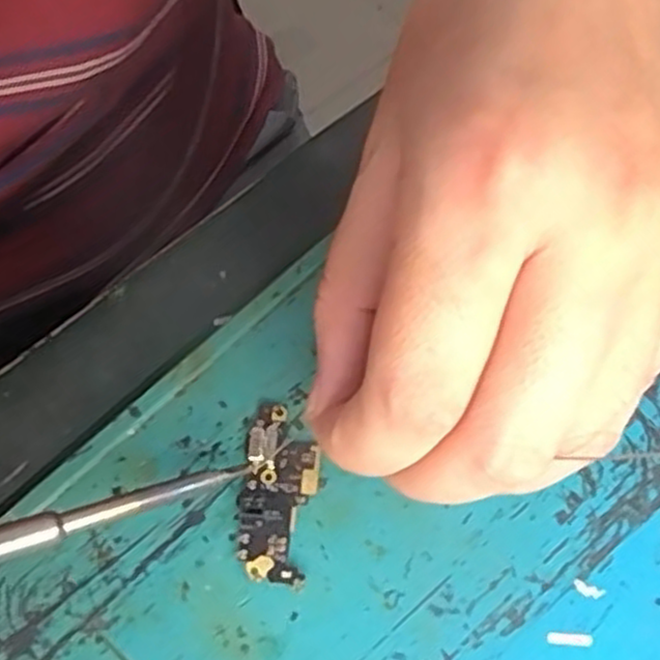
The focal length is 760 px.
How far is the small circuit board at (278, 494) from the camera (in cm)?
19.1
